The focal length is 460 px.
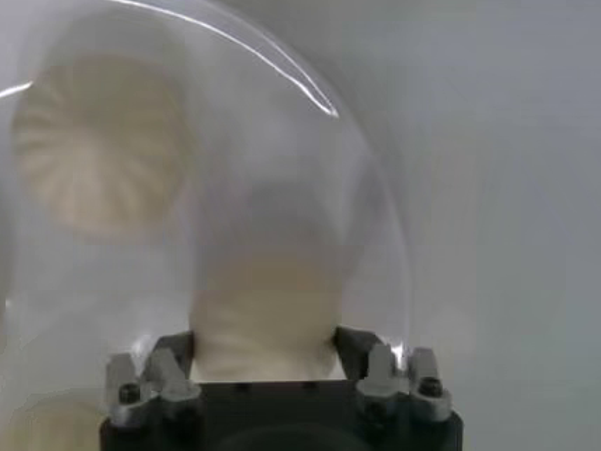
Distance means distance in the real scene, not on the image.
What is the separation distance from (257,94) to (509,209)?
16.9 cm

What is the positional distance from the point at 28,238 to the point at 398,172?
201 millimetres

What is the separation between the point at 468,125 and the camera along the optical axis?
0.284 metres

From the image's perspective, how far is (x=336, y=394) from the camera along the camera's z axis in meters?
0.162

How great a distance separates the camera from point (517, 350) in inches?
11.76

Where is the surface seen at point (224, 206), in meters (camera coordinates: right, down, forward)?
(-0.040, -0.010, 0.240)

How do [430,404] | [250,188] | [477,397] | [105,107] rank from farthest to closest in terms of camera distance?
1. [477,397]
2. [250,188]
3. [105,107]
4. [430,404]

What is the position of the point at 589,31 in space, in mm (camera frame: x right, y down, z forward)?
(175, -118, 303)

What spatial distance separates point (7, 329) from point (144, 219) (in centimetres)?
9.0

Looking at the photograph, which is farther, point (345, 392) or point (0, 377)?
point (0, 377)

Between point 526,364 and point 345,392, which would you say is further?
point 526,364

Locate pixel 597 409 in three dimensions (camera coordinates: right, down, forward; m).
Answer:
(0.194, 0.121, 0.317)

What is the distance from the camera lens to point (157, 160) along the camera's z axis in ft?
0.663

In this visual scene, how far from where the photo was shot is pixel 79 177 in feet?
0.636

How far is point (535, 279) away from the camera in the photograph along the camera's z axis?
0.301 meters

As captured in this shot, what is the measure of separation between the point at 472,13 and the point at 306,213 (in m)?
0.155

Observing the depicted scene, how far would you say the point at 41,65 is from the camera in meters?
0.206

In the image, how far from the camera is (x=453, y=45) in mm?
280

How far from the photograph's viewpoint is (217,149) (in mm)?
237

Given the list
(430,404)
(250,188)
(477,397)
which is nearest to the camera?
(430,404)

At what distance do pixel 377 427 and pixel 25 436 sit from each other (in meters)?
0.168

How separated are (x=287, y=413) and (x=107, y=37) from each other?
185 millimetres

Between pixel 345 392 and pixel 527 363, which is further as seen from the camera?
pixel 527 363
